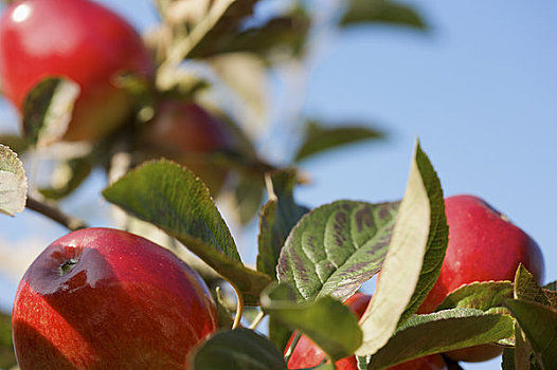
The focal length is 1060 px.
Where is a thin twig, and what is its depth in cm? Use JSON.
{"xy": [55, 214], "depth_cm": 53.9}
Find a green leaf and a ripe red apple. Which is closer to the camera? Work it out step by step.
Green leaf: at (408, 257), depth ≈ 36.2 cm
Ripe red apple: at (480, 258), depth ≈ 47.8 cm
Depths: 36.2 < 47.8
Closer to the camera: green leaf
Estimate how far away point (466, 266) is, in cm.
47.8
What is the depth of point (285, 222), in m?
0.500
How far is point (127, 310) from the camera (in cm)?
42.2
